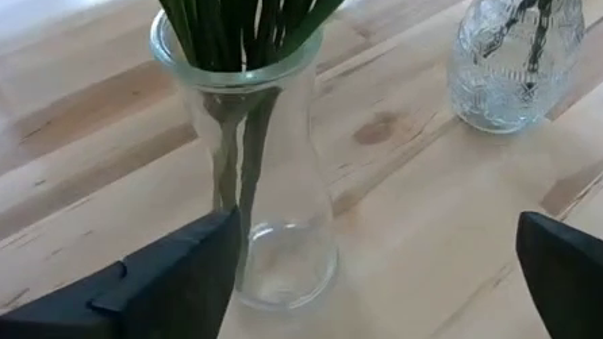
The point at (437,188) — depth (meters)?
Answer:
roughly 0.25 m
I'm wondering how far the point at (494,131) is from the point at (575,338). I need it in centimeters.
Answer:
roughly 21 cm
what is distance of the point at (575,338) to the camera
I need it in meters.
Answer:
roughly 0.08 m
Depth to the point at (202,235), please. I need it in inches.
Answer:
roughly 3 in
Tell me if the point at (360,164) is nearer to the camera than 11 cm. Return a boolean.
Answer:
false
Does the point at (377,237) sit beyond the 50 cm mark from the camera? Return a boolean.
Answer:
false
